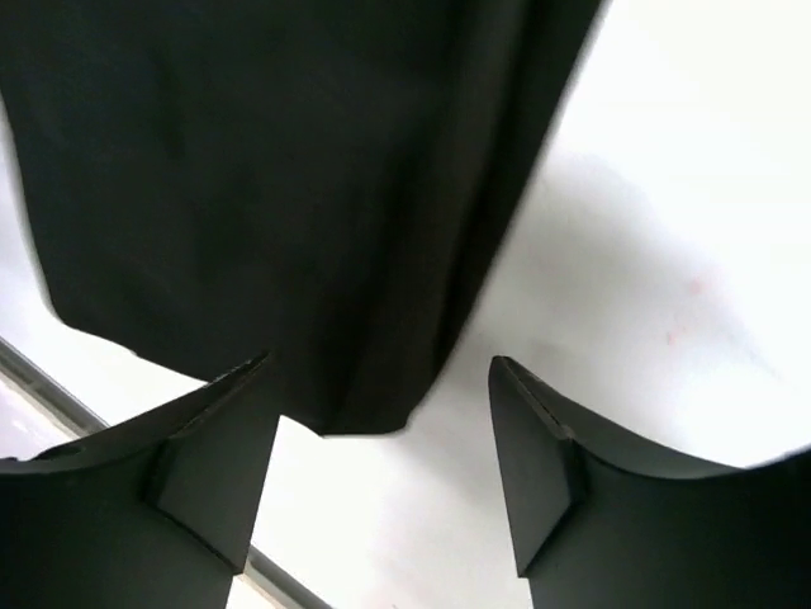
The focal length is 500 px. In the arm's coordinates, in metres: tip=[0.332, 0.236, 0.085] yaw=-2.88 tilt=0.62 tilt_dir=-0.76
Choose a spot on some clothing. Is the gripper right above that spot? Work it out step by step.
Clothing: at (288, 178)
Going straight down, the gripper lands at: (443, 303)
Offset right in the picture ≈ -0.066 m
Offset up in the picture ≈ 0.047 m
Picture right, in the arm's axes = (cos(yaw), sin(yaw)) = (cos(-2.88), sin(-2.88)) = (-0.966, -0.259)
Picture up, in the arm's axes = (-sin(yaw), cos(yaw)) = (0.259, -0.966)
Move = offset right × picture right + offset up × picture up = -0.066 × (-0.966, -0.259) + 0.047 × (0.259, -0.966) = (0.076, -0.028) m
New position = tip + move = (0.332, 0.236) + (0.076, -0.028) = (0.408, 0.208) m
Distance to move = √(0.076² + (-0.028)²) = 0.081 m
Lined up (within 0.02 m)? 0.081 ≥ 0.02, so no
